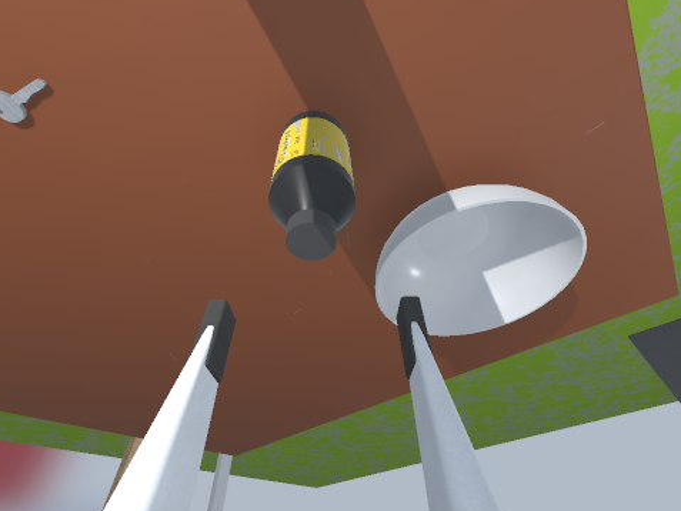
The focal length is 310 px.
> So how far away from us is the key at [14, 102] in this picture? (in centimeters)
Roughly 23.8 centimeters.
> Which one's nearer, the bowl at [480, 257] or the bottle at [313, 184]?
The bottle.
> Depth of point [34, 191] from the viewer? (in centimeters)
Roughly 29.6 centimeters.
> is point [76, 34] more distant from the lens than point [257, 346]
No.
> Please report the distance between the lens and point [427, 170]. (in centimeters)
Roughly 29.8 centimeters.
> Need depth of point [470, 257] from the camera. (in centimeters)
Roughly 37.6 centimeters.
